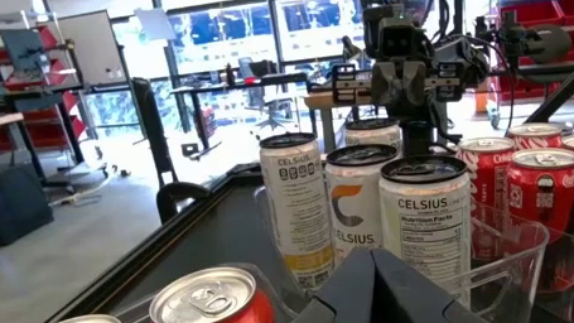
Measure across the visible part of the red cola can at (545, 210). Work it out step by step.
Real span ≈ 13.3 cm
Endpoints: (545, 149), (545, 293)
Span in pixels = 293 - 149 = 144 px
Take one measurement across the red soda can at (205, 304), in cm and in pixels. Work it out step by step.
Real span ≈ 6.8 cm
Endpoints: (152, 304), (270, 304)
Span in pixels = 270 - 152 = 118 px
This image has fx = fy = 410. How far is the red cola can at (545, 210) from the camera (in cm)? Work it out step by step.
Depth = focal length × real span / span in pixels = 410 × 13.3 / 144 = 37.9 cm
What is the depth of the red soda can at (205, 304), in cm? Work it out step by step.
Depth = focal length × real span / span in pixels = 410 × 6.8 / 118 = 23.6 cm
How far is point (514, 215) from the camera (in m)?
0.372
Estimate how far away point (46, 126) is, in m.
3.637
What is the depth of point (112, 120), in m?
4.067
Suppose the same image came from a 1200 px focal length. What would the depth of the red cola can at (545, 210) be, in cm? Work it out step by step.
Depth = focal length × real span / span in pixels = 1200 × 13.3 / 144 = 110.8 cm
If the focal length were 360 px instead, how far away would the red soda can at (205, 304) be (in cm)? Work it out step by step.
Depth = focal length × real span / span in pixels = 360 × 6.8 / 118 = 20.7 cm
